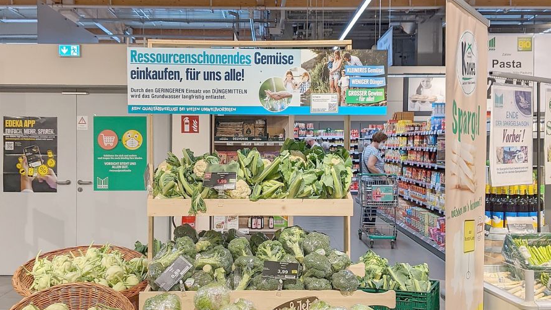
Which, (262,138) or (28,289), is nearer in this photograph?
(28,289)

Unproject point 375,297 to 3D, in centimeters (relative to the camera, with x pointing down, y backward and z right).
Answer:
(76, -254, 53)

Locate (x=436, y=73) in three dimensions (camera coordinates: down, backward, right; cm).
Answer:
(-151, -888, 300)

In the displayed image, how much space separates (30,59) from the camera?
5971 mm

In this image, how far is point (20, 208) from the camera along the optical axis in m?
6.19

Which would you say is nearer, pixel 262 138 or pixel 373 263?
pixel 373 263

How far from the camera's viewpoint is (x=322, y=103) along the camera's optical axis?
9.65 ft

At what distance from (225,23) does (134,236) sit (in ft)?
26.3

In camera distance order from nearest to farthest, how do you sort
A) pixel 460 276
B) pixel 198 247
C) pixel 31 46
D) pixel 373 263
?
pixel 460 276, pixel 198 247, pixel 373 263, pixel 31 46

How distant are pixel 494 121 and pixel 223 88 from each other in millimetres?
1730

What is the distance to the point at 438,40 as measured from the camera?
11.9m

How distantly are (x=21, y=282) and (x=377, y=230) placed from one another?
22.0 ft

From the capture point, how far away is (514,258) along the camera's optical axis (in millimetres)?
3022

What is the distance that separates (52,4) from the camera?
933cm

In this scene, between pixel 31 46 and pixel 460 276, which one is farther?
pixel 31 46

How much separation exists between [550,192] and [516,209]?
16.8 inches

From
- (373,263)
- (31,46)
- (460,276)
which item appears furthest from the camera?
(31,46)

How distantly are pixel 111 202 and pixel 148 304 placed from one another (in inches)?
165

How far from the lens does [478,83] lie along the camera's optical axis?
2.50 meters

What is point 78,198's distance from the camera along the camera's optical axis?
20.4 ft

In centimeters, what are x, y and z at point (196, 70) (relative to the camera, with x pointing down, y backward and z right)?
(-51, -288, -48)

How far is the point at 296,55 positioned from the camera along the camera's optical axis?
2.89m

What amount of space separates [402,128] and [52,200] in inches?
300
